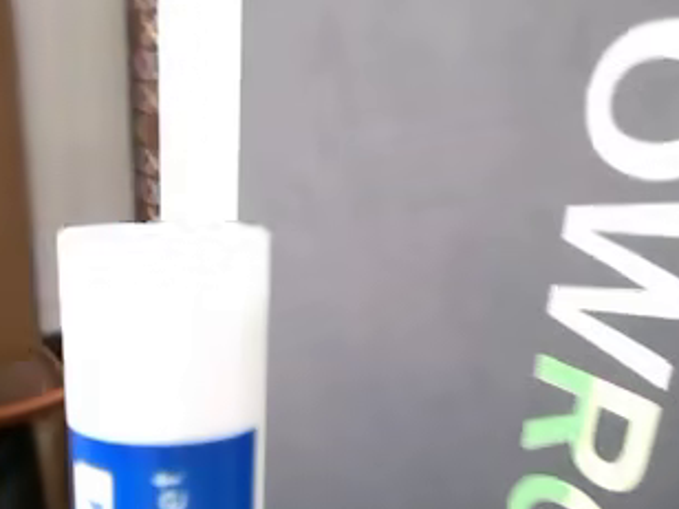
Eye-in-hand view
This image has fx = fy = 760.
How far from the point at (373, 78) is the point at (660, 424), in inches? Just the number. 5.9
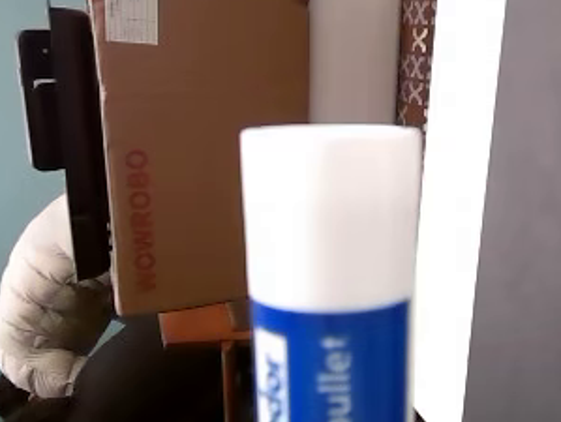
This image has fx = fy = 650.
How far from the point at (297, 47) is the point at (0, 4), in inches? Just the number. 69.6
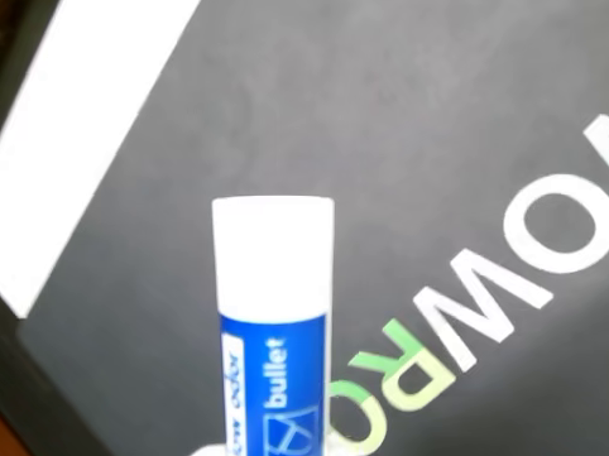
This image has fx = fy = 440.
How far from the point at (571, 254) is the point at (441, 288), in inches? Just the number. 2.0
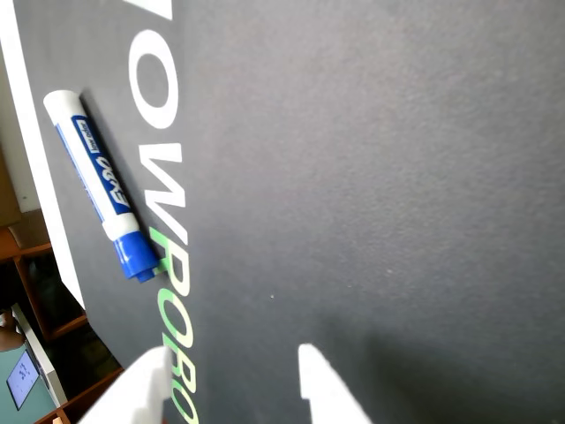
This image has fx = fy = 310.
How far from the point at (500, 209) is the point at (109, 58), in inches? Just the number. 6.8
